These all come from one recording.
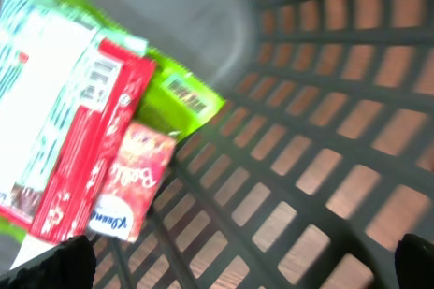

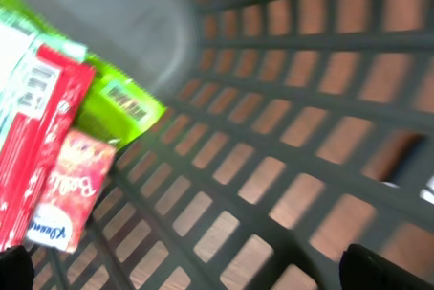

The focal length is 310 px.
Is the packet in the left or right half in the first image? left
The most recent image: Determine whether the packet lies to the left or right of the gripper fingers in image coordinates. left
